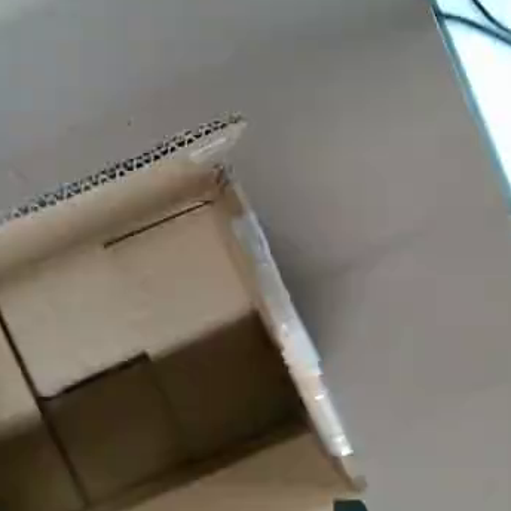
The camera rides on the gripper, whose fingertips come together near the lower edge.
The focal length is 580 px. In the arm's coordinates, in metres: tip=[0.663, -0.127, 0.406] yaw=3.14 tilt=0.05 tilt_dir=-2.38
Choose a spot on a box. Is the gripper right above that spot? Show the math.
Box: at (91, 364)
Spot straight below the gripper: (177, 330)
Error right in the picture ~ -0.081 m
Error up in the picture ~ -0.032 m
Picture right, in the arm's axes = (cos(yaw), sin(yaw)) = (cos(3.14), sin(3.14)) = (-1.000, 0.002)
Picture up, in the arm's axes = (-sin(yaw), cos(yaw)) = (-0.002, -1.000)
Move = error right * picture right + error up * picture up = -0.081 * (-1.000, 0.002) + (-0.032) * (-0.002, -1.000) = (0.081, 0.032) m
New position = tip + move = (0.663, -0.127) + (0.081, 0.032) = (0.744, -0.095) m
Length of the move = sqrt(0.081**2 + 0.032**2) = 0.087 m
Lined up (within 0.02 m)? 0.087 >= 0.02, so no
